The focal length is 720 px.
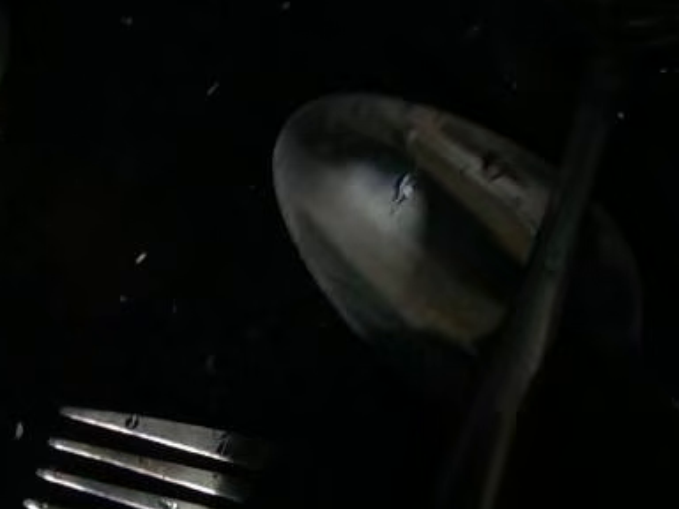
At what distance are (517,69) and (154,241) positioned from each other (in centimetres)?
8.0

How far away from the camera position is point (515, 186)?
0.341 ft

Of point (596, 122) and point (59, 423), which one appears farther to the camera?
point (59, 423)

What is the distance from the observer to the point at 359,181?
11.3cm

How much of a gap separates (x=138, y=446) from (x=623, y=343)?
8.8 cm

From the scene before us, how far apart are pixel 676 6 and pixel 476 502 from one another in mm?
78

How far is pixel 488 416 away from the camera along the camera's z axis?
8.5cm

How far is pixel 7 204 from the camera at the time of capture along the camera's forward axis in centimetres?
16.9

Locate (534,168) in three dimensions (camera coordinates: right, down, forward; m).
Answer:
(0.029, -0.013, 0.105)

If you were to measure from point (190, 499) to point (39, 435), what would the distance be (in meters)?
0.04

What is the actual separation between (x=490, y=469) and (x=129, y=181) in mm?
108

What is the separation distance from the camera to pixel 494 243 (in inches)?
3.98

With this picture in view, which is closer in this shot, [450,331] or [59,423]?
[450,331]

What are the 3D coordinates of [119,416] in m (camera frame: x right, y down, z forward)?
(-0.041, 0.031, 0.138)

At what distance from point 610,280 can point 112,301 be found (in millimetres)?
98

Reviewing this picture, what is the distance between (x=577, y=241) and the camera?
0.10m

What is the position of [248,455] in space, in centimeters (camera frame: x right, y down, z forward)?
(-1.4, 3.2, 11.6)

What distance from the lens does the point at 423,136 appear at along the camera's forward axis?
113 mm

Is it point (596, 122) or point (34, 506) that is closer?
point (596, 122)

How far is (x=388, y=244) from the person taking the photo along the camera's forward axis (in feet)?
0.35

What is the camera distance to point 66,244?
0.16m
